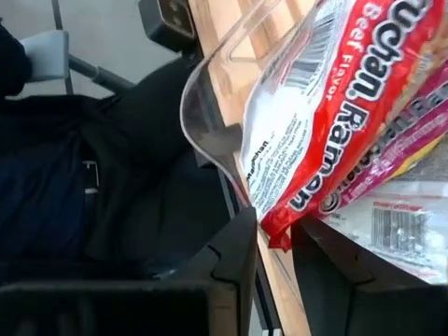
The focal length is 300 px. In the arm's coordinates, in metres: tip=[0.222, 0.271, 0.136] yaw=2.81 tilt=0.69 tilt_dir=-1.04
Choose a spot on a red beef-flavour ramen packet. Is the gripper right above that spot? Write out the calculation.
Red beef-flavour ramen packet: at (351, 69)
Where the gripper would land: (275, 221)
Gap right in the picture ~ 0.027 m
Gap up in the picture ~ 0.051 m
Picture right, in the arm's axes = (cos(yaw), sin(yaw)) = (cos(2.81), sin(2.81)) = (-0.946, 0.326)
Picture up, in the arm's axes = (-sin(yaw), cos(yaw)) = (-0.326, -0.946)
Move = gap right * picture right + gap up * picture up = 0.027 * (-0.946, 0.326) + 0.051 * (-0.326, -0.946) = (-0.042, -0.039) m
Target = tip + move = (0.222, 0.271) + (-0.042, -0.039) = (0.180, 0.232) m
Length of the move = sqrt((-0.042)**2 + (-0.039)**2) = 0.057 m
Lined up (within 0.02 m)? 0.057 >= 0.02, so no
